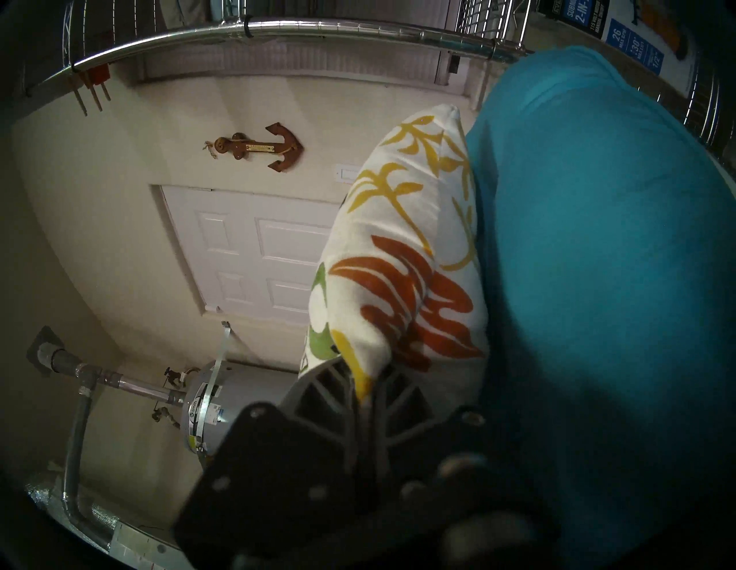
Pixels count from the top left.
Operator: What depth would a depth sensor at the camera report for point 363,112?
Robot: About 81.6 centimetres
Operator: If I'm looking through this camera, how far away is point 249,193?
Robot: About 107.3 centimetres
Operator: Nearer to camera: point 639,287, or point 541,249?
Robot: Point 639,287
